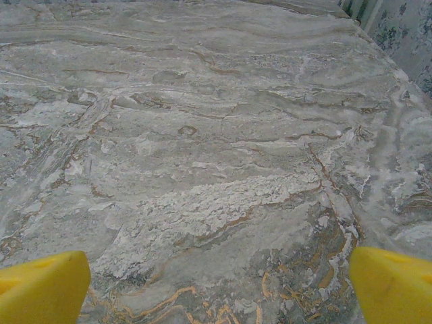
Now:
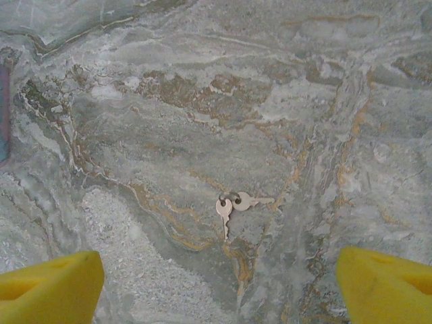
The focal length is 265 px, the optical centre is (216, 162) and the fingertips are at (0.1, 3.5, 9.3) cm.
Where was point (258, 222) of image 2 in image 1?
out of view
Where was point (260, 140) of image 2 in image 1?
[6, 139]
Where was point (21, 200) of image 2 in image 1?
out of view
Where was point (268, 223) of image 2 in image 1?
out of view
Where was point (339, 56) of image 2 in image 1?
[97, 90]
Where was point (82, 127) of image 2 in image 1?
out of view
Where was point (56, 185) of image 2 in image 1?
out of view
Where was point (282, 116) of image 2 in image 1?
[35, 122]
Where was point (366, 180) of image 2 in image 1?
[89, 165]
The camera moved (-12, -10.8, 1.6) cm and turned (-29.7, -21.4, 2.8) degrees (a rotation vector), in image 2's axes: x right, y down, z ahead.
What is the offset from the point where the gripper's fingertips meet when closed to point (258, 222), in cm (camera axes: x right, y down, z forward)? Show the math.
Match in image 1: out of view, so can't triangulate
Depth ≈ 18.9 cm
Right of the camera = (x - centre x) * depth / focal length = (258 - 216) * 18.9 / 265 = 3.0 cm
Down from the camera = (y - centre y) * depth / focal length = (222 - 162) * 18.9 / 265 = 4.3 cm
From the fingertips = (right, down, depth) - fingertips = (3.0, 4.3, 18.9) - (0.1, 3.5, 9.3) = (2.9, 0.8, 9.6) cm
Between the fingers? no
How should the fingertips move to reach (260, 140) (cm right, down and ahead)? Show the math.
Match in image 1: (6, 139)
Lens distortion: small
Without the rotation = (6, 139) rotated by (29.7, 21.4, -2.8) degrees = (111, 9)
Parallax in x = 111 - 260 = -149 px
Pixels from centre = 111 - 216 = -105 px
Depth = (focal length * move right - pixels from centre * move ahead) / parallax = (265 * (-12) - (-105) * 1.6) / (-149) = (-3180 - (-168)) / (-149) = -3012 / (-149) = 20.2 cm
Right of the camera = (x - centre x) * depth / focal length = (260 - 216) * 20.2 / 265 = 3.4 cm
Down from the camera = (y - centre y) * depth / focal length = (140 - 162) * 20.2 / 265 = -1.7 cm
From the fingertips = (right, down, depth) - fingertips = (3.4, -1.7, 20.2) - (0.1, 3.5, 9.3) = (3.3, -5.2, 10.9) cm
Between the fingers? no
